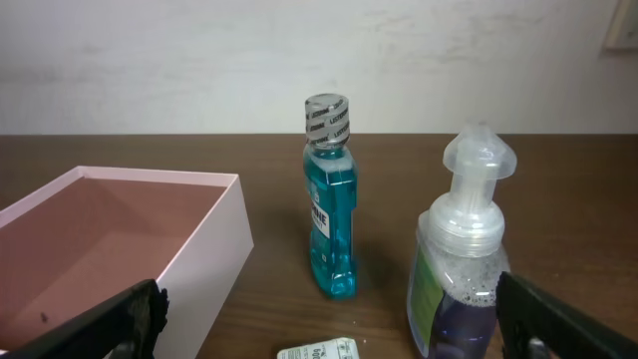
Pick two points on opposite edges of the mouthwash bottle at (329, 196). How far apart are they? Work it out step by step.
Actual size ≈ 3.6 cm
Edge pixels: (310, 196), (355, 196)
Size in the image = 355 - 310 = 45 px
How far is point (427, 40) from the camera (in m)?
0.52
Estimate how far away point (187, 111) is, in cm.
65.2
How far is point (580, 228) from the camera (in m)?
0.36
